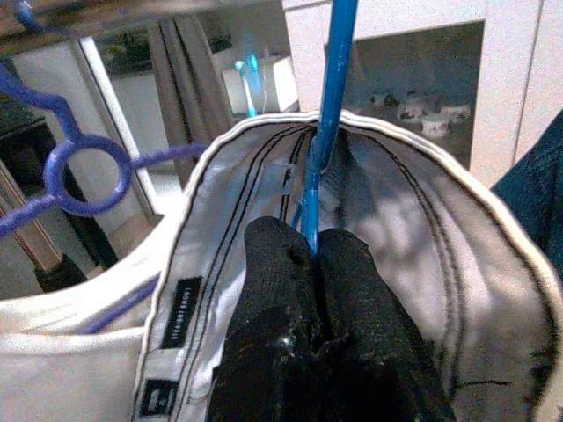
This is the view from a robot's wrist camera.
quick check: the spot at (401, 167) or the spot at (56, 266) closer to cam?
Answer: the spot at (401, 167)
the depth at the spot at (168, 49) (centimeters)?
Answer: 92.4 cm
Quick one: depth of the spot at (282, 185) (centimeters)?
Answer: 12.9 cm
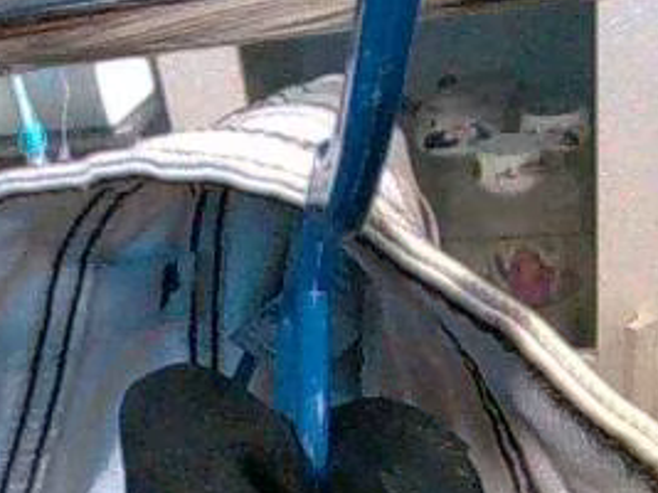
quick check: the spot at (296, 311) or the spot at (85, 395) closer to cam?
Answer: the spot at (296, 311)
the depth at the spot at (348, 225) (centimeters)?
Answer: 9.1 cm
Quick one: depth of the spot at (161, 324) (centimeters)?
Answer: 13.3 cm
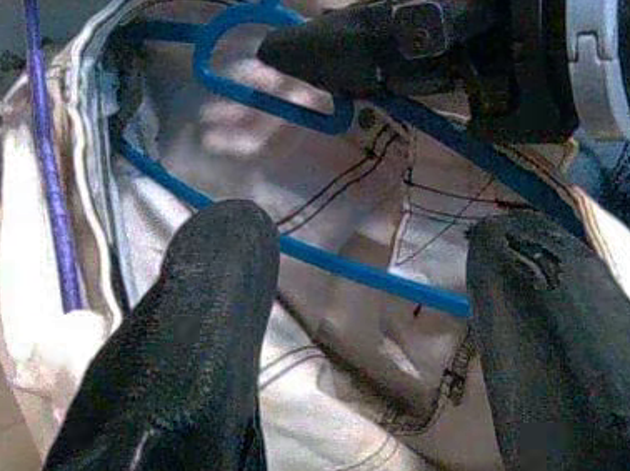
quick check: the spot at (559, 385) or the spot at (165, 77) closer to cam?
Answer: the spot at (559, 385)
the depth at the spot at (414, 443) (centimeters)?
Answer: 26.2 cm
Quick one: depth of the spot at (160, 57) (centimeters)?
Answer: 27.9 cm
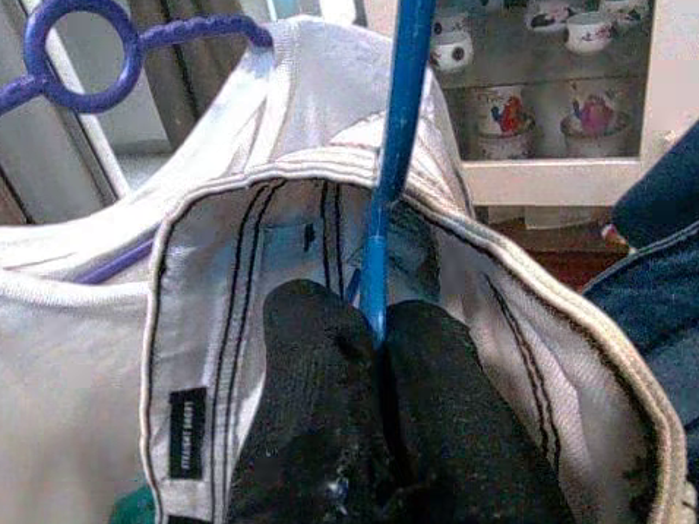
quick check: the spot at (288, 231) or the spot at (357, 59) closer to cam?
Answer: the spot at (288, 231)
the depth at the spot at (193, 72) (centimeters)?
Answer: 102.4 cm
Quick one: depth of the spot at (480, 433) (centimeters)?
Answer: 6.3 cm
